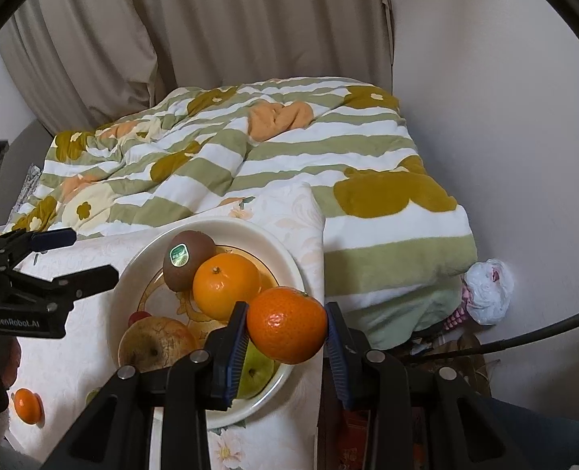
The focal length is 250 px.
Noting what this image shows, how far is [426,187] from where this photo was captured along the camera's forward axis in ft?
1.234

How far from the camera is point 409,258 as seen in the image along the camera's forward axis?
0.353 metres

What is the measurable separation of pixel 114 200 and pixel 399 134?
34.89 inches

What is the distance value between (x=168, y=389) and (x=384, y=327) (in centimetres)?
50.6

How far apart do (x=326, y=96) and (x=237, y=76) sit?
2.032 ft

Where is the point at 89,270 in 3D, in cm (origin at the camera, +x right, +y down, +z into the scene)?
(-13.1, 2.1, 12.2)

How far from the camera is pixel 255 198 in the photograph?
11.67 inches

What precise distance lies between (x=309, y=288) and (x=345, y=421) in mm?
616

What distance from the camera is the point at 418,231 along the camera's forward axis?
350 mm

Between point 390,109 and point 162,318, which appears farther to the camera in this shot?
point 390,109

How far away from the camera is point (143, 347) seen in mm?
142

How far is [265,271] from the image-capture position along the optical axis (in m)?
0.229

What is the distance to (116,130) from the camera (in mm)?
834

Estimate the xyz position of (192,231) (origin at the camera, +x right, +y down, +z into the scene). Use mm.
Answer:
(-94, -4, 226)

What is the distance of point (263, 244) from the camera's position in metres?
0.225

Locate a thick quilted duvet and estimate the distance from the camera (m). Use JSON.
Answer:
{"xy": [268, 166], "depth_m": 0.630}

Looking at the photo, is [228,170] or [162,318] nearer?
[162,318]

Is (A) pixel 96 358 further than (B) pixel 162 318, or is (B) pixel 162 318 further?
(A) pixel 96 358

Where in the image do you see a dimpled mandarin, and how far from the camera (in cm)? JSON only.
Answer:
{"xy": [286, 325], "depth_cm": 9.6}

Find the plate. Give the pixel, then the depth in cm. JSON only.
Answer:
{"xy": [124, 291], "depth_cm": 21.3}
